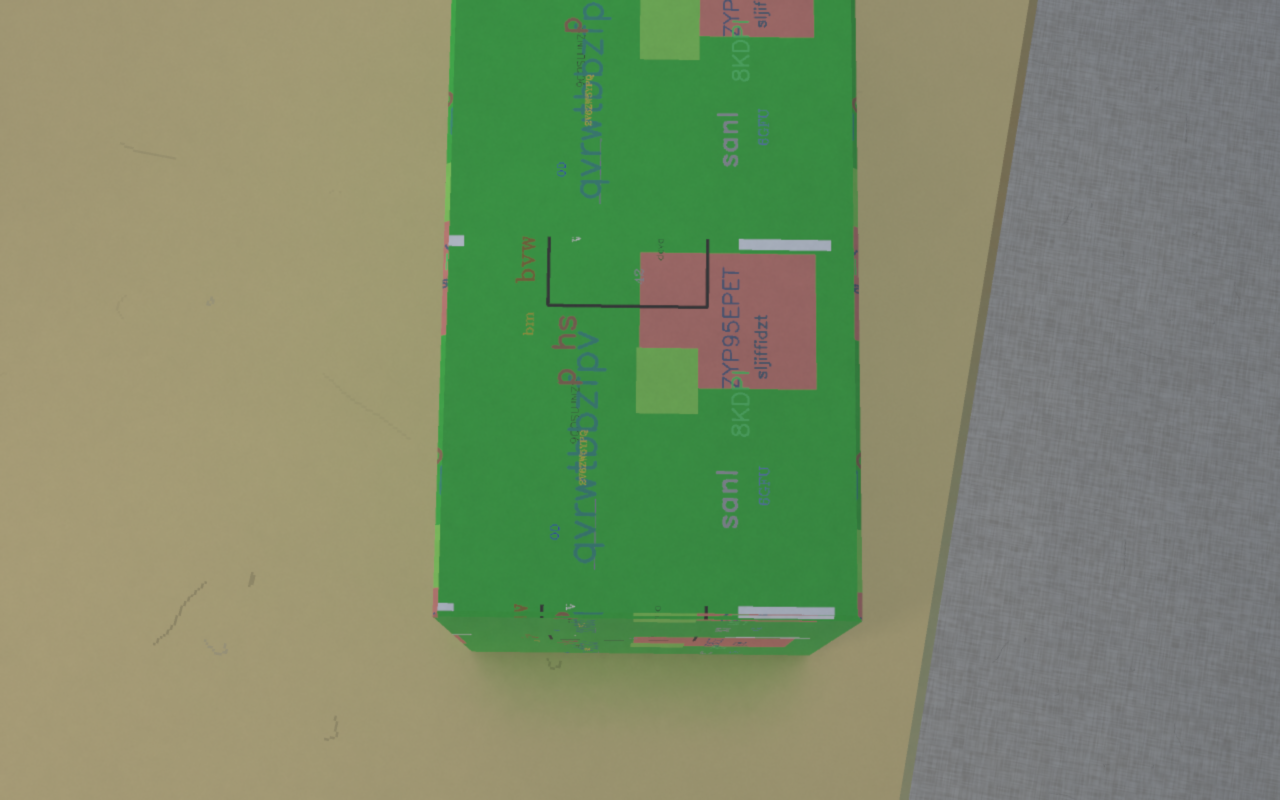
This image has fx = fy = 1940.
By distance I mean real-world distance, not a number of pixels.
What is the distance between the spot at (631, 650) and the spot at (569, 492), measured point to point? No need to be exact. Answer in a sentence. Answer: That's roughly 74 millimetres.
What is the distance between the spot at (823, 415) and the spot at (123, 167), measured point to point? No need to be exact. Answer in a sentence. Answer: That's roughly 162 millimetres.
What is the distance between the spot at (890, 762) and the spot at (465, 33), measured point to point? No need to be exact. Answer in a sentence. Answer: That's roughly 154 millimetres.
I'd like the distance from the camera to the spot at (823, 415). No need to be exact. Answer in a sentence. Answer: I'd estimate 286 millimetres.
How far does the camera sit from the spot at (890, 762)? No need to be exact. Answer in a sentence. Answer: The depth is 355 millimetres.
